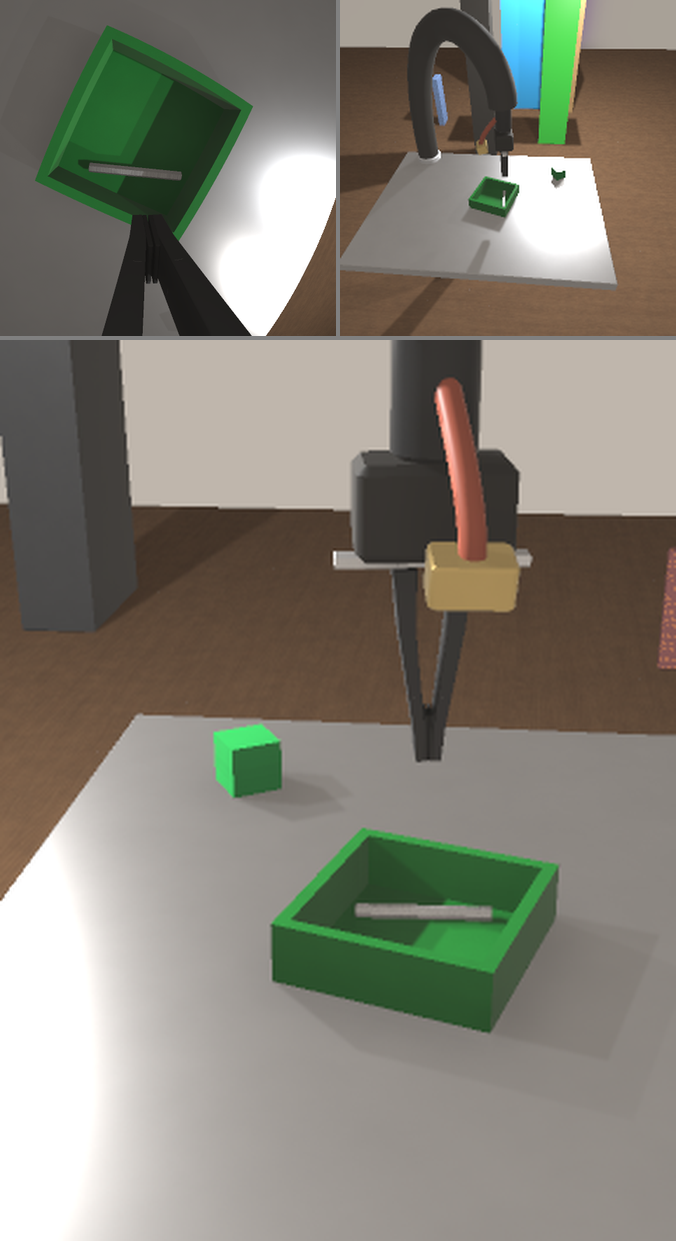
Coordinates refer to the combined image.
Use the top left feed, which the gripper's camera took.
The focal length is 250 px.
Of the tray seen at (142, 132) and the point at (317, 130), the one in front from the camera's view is the tray seen at (142, 132).
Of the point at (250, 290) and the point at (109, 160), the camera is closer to the point at (109, 160).
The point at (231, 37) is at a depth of 20.3 centimeters.
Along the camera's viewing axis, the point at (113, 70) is 18.9 centimeters out.
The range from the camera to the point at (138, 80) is 19.5 centimeters.
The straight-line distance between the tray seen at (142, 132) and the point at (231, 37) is 12.2 centimeters.
